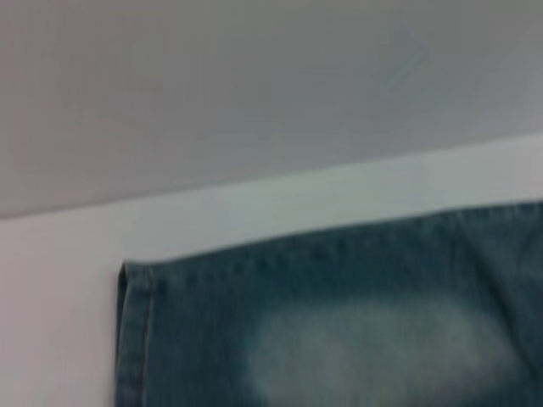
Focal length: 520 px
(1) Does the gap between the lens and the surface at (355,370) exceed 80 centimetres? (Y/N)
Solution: N
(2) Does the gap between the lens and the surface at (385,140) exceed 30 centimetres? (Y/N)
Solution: Y
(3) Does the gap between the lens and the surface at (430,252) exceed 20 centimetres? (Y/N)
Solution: Y
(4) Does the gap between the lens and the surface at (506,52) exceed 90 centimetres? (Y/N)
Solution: N
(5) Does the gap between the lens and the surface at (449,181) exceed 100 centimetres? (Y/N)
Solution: N
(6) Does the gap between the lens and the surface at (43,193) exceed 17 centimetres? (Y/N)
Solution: Y
